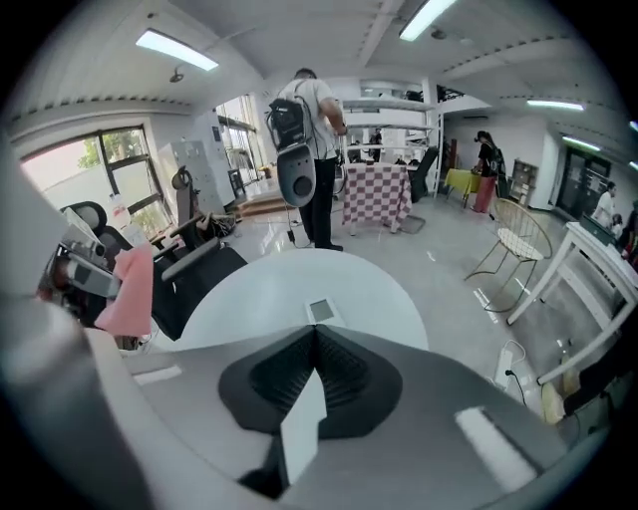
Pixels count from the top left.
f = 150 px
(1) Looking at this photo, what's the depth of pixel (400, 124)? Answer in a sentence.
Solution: Seen from the camera, pixel (400, 124) lies at a depth of 222 centimeters.
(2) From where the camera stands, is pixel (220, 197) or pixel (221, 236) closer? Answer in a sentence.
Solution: Of pixel (220, 197) and pixel (221, 236), nearest the camera position is pixel (221, 236).
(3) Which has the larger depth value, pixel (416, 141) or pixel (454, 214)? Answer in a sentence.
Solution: Given pixel (416, 141) and pixel (454, 214), the farther one from the lens is pixel (416, 141).
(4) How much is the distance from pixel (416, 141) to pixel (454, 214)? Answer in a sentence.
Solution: The segment joining pixel (416, 141) and pixel (454, 214) has a length of 169 centimeters.
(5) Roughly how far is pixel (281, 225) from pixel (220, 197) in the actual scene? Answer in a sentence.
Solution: Measured in 3D, the distance from pixel (281, 225) to pixel (220, 197) is 207 centimeters.
